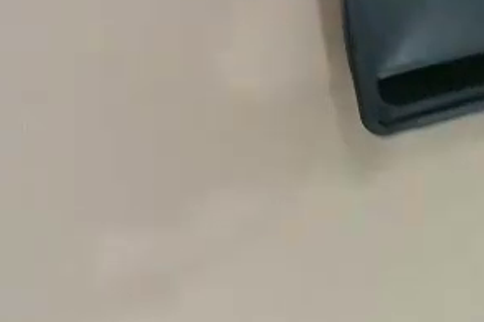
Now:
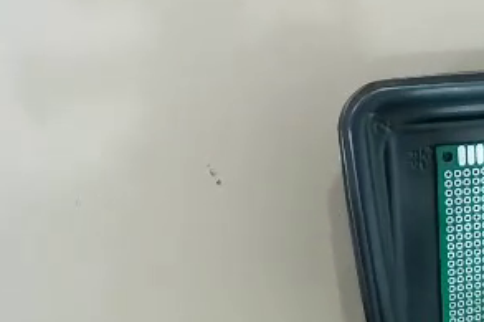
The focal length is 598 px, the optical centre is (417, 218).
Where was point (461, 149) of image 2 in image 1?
out of view
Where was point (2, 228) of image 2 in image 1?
out of view
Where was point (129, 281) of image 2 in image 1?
out of view
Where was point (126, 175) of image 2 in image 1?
out of view
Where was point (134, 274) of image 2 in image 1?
out of view
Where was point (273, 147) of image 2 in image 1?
out of view
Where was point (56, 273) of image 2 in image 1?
out of view
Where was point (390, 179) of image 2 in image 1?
out of view
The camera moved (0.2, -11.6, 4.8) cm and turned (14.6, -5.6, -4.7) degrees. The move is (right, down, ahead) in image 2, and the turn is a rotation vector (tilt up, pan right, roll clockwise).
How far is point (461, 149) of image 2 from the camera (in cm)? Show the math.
Same point in image 1: out of view, so can't triangulate
Depth ≈ 14.3 cm
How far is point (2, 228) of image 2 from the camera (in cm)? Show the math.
Same point in image 1: out of view, so can't triangulate
Depth ≈ 12.6 cm
